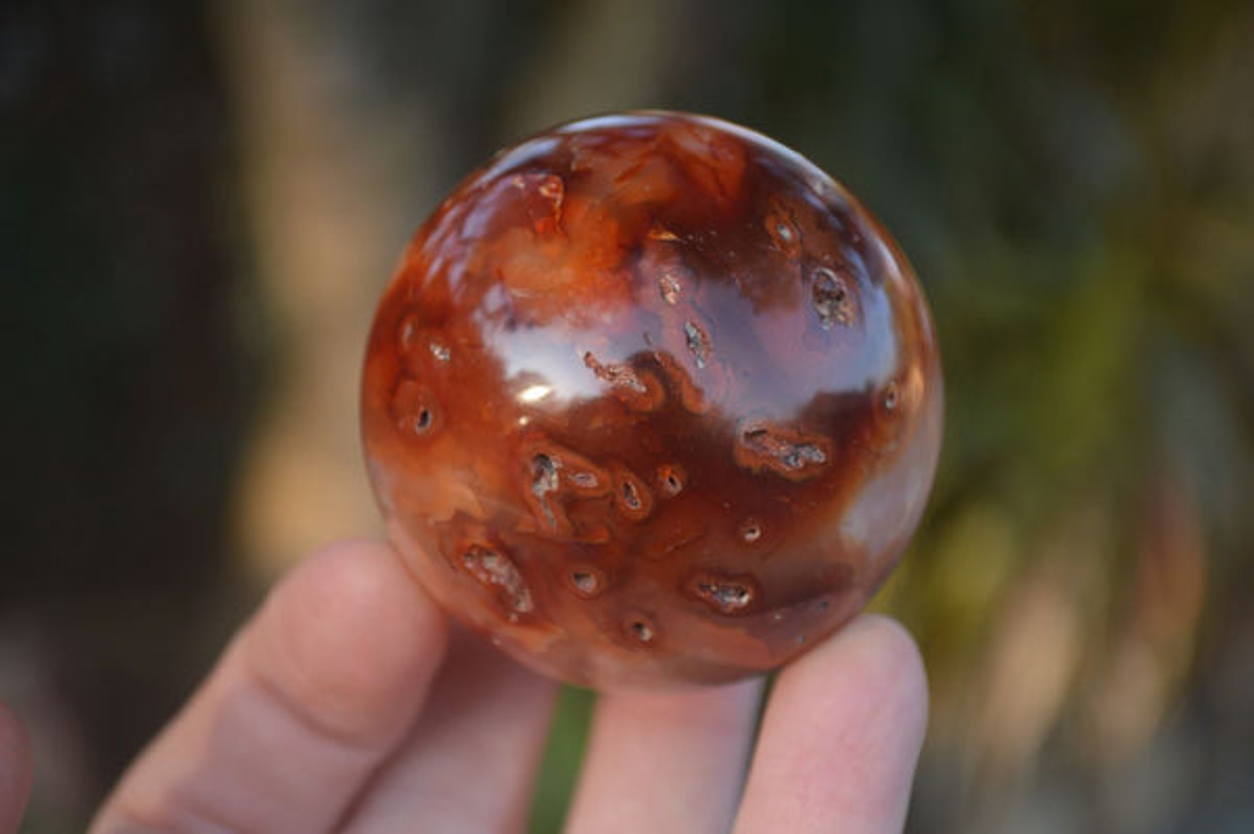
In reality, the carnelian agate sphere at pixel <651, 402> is 5.7 centimeters wide.
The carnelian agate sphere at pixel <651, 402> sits 17.8 centimeters from the camera.
